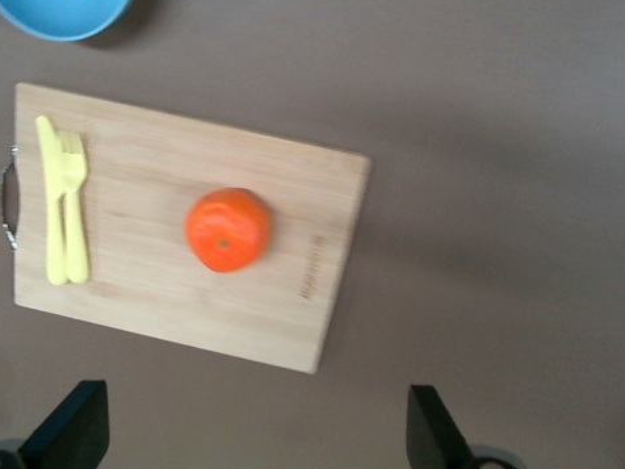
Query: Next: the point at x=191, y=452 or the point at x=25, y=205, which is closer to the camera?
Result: The point at x=25, y=205
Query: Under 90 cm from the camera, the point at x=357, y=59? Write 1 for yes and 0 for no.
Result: 1
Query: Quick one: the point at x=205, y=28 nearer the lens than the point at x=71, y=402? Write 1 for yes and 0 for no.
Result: 0
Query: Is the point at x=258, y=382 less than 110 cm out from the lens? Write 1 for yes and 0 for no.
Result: 1
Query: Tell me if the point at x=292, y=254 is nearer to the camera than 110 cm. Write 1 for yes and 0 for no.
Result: 1
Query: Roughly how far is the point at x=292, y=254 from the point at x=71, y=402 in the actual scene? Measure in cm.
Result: 36.9 cm
